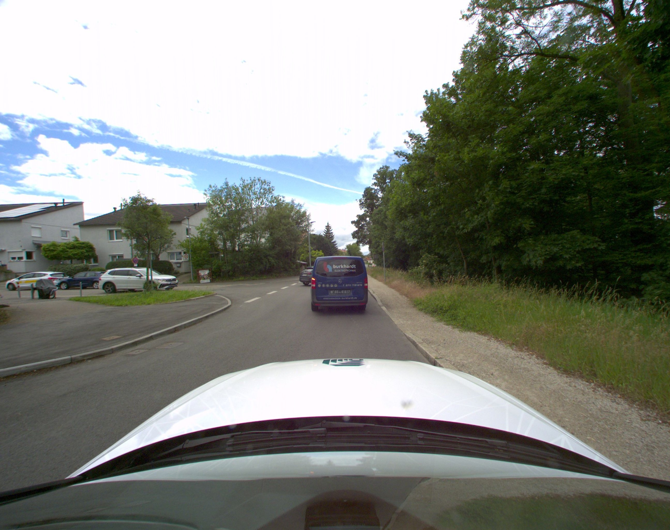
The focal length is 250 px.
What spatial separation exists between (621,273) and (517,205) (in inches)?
148

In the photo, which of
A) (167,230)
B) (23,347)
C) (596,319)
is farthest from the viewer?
(167,230)

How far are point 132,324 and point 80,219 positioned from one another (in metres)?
40.7

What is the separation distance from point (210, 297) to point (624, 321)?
539 inches

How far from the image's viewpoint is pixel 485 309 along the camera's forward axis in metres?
6.04

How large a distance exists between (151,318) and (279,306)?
3.88 meters

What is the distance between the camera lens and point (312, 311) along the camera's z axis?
8.47 m

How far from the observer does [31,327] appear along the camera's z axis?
6.39 metres

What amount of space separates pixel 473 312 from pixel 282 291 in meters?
11.3

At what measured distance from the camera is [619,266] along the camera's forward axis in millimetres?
8530

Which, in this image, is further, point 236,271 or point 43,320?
point 236,271

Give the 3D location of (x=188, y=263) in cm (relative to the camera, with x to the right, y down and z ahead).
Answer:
(-1736, -6, 2872)

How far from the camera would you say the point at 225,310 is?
8827 millimetres

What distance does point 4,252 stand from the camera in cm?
2738

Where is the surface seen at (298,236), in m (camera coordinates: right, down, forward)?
(-5.16, -3.33, 31.31)

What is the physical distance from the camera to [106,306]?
404 inches

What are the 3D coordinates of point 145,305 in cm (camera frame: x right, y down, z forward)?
(-777, 164, 1003)

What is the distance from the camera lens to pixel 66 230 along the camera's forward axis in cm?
3177

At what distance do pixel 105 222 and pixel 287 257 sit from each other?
2063 cm

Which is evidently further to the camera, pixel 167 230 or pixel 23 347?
pixel 167 230

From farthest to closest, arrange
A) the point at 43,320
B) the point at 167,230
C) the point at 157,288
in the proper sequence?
the point at 157,288 > the point at 167,230 > the point at 43,320

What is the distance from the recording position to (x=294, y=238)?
101ft

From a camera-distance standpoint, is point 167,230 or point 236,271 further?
point 236,271
